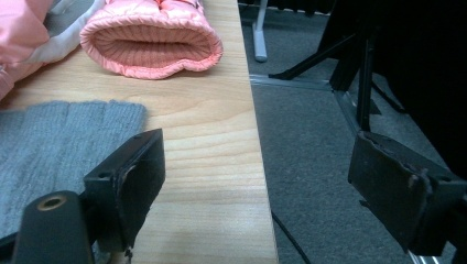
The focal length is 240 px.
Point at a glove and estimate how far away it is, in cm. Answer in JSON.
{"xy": [150, 39], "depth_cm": 17.3}
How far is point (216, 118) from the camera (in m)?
0.17
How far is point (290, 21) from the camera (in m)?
1.88
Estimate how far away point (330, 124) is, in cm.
108.0
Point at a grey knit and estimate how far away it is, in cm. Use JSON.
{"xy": [61, 135], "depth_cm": 13.4}
